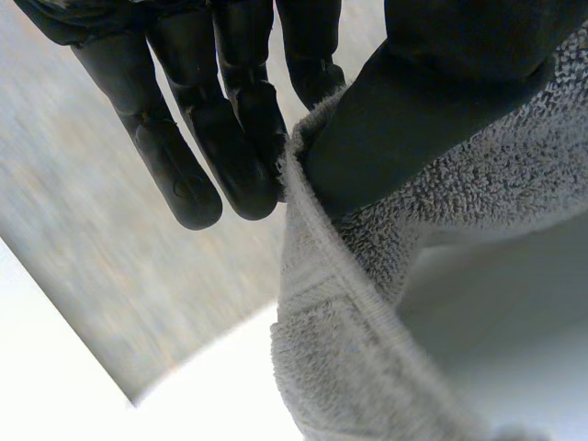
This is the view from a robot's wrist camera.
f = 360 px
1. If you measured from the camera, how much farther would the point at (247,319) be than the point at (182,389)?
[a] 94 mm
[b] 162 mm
a
